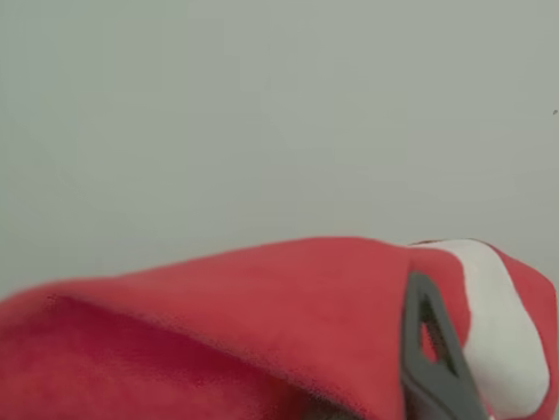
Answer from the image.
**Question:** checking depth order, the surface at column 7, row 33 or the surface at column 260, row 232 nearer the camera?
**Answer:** the surface at column 7, row 33

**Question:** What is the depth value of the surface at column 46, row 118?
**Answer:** 15.8 inches

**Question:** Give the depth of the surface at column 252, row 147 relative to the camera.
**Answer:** 17.1 inches

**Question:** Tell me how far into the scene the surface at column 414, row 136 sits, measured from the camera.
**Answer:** 18.0 inches

